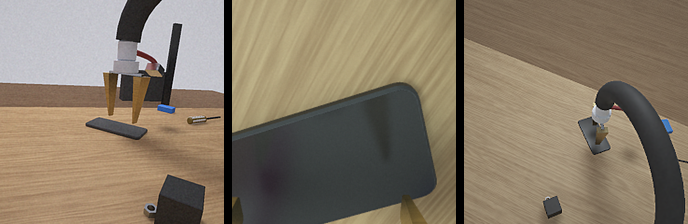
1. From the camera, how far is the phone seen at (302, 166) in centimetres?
16.9 cm
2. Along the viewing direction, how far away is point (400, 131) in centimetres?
16.1 cm
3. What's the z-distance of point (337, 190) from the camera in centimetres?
17.7 cm
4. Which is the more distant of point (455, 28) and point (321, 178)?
point (321, 178)
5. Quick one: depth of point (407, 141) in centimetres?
16.4 cm
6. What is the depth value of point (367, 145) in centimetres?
16.5 cm
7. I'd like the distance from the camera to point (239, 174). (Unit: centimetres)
16.9 cm
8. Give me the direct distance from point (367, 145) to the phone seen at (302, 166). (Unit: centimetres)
3.9 cm
